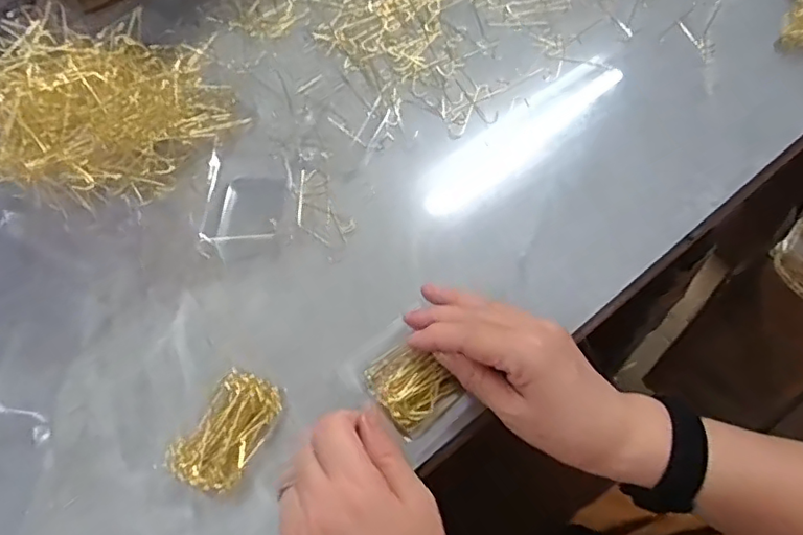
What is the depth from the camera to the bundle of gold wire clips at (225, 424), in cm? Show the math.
Edge pixels: (259, 376), (189, 486)
Real size across the view ≈ 8.3 cm
Apparent size = √((259 - 189)² + (486 - 376)²) = 130 px
Focal length ≈ 600 px
Depth = focal length × real size / apparent size = 600 × 8.3 / 130 = 38.3 cm
